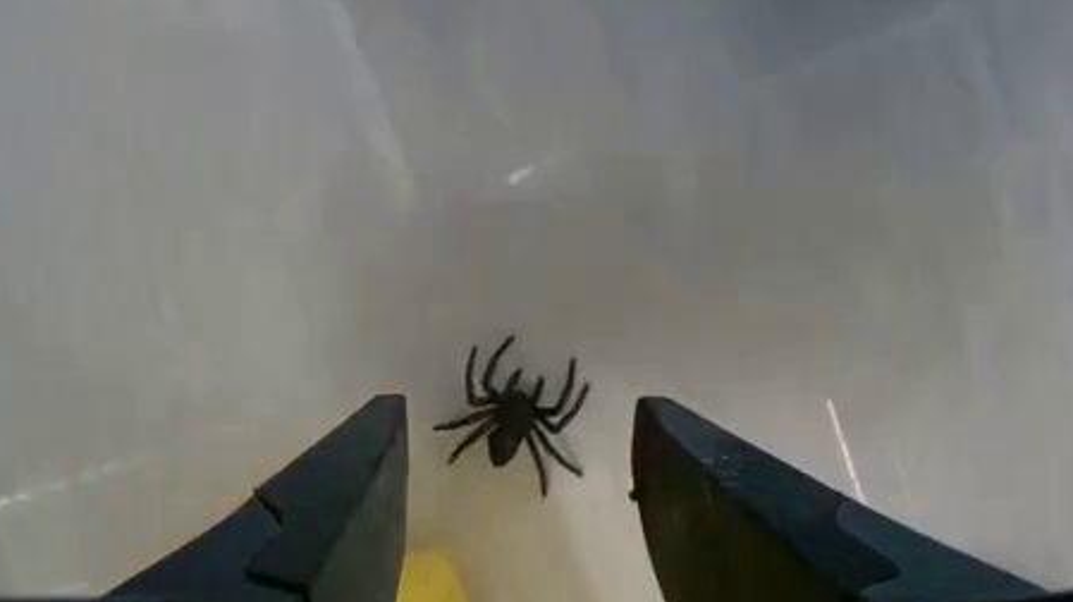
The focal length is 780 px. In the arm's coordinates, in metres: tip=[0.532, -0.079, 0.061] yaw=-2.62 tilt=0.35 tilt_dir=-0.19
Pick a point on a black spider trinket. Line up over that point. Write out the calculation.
Black spider trinket: pixel (514, 414)
Going straight down, the gripper lands at: (585, 365)
Gap right in the image: about -0.014 m
Gap up in the image: about -0.010 m
Image right, in the arm's axes = (cos(yaw), sin(yaw)) = (cos(-2.62), sin(-2.62)) = (-0.867, -0.498)
Image up, in the arm's axes = (-sin(yaw), cos(yaw)) = (0.498, -0.867)
Move = gap right * image right + gap up * image up = -0.014 * (-0.867, -0.498) + (-0.010) * (0.498, -0.867) = (0.007, 0.016) m
Target = tip + move = (0.532, -0.079) + (0.007, 0.016) = (0.539, -0.063) m
Distance to move = sqrt(0.007^2 + 0.016^2) = 0.017 m
Lined up to begin with (within 0.02 m)? 0.017 < 0.02, so yes
